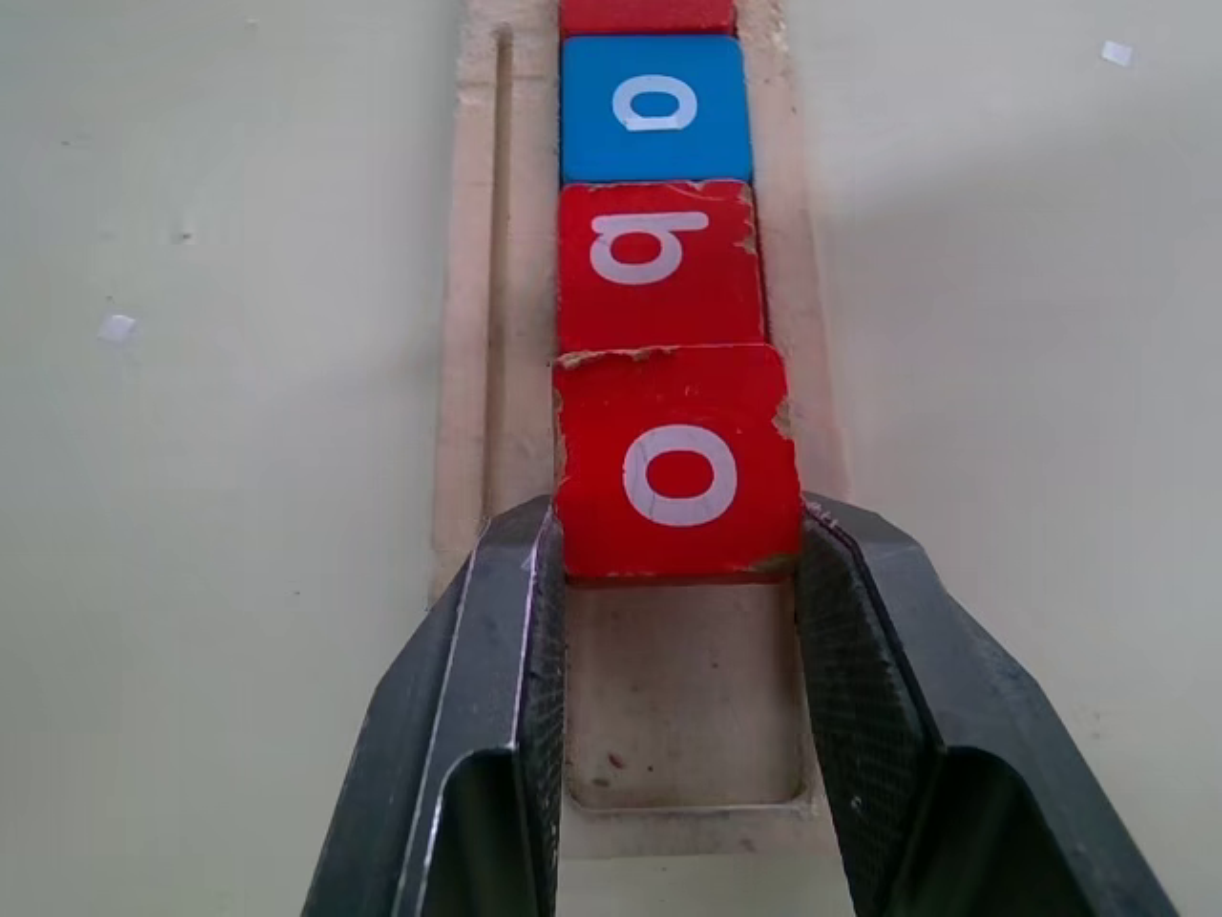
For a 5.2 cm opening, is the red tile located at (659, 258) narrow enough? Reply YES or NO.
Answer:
YES
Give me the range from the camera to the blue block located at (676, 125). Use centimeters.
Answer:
Depth: 12 cm.
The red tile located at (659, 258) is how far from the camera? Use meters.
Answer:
Somewhere near 0.11 m.
